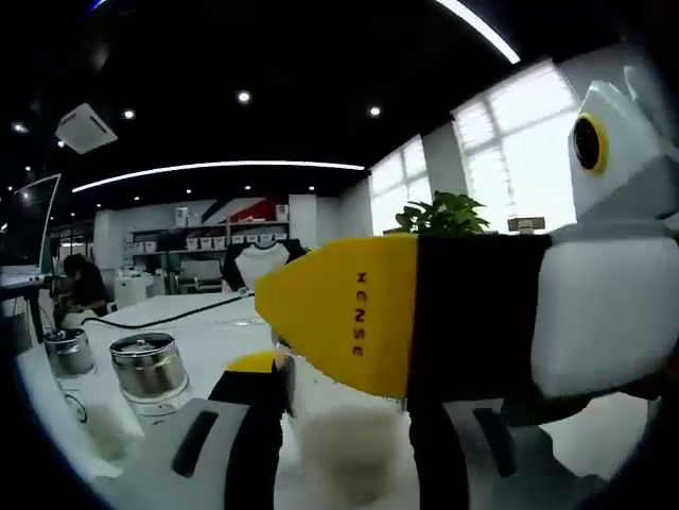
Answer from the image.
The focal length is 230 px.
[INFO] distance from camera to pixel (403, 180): 3.44 meters
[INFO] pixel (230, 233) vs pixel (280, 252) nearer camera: Pixel (280, 252)
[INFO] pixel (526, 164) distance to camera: 1.54 meters
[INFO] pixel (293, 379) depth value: 0.07 meters
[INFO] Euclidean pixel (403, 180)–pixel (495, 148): 1.75 meters
